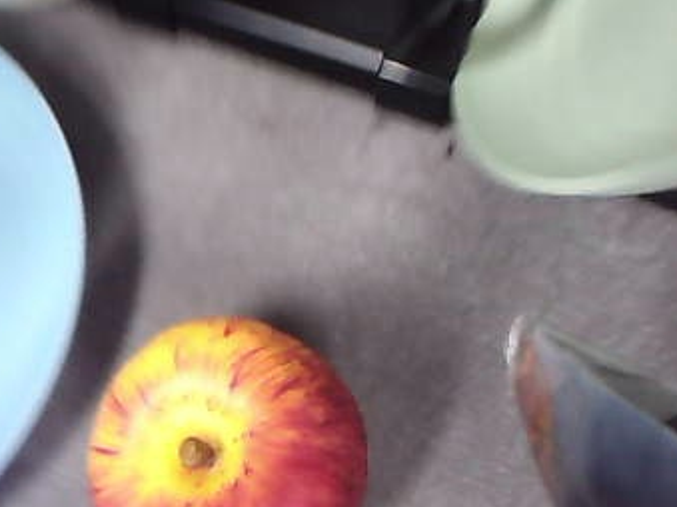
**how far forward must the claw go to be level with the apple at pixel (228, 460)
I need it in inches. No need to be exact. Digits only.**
2

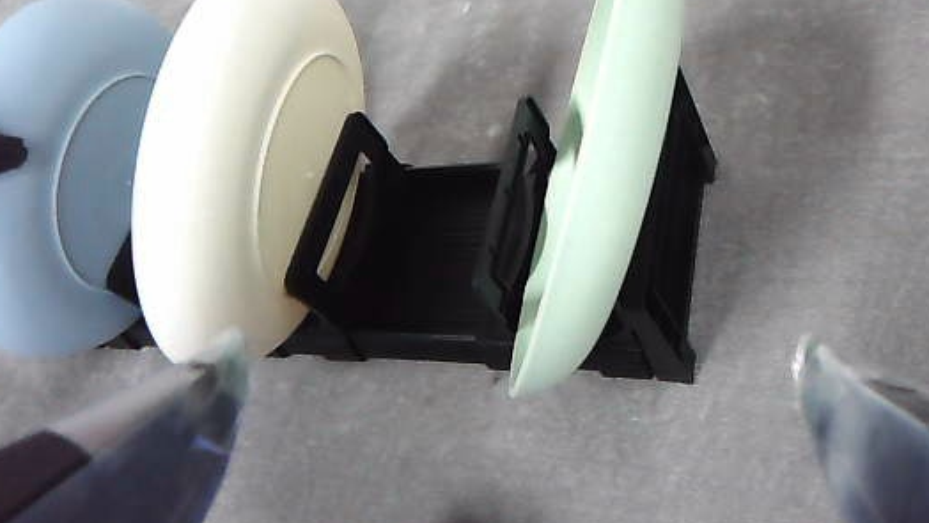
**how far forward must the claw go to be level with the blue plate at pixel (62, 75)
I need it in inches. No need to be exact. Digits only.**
11

